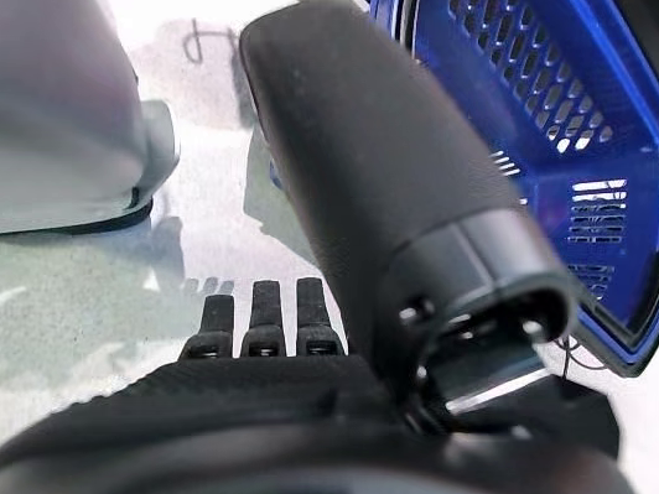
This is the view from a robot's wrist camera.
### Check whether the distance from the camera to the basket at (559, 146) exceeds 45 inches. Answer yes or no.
No.

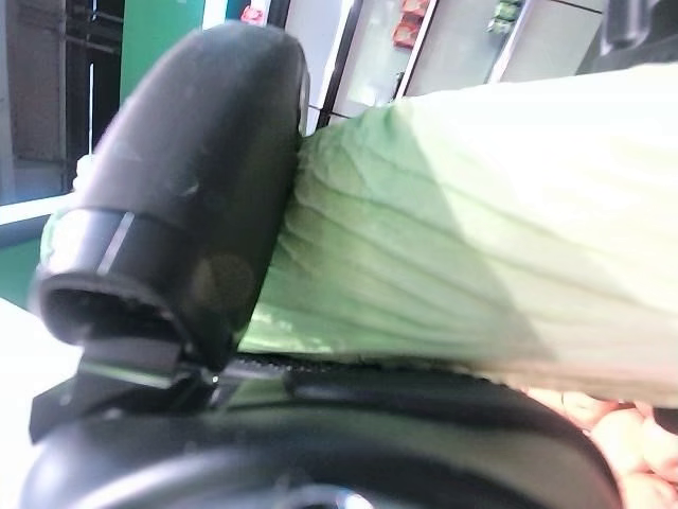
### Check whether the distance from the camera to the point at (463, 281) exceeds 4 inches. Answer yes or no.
No.

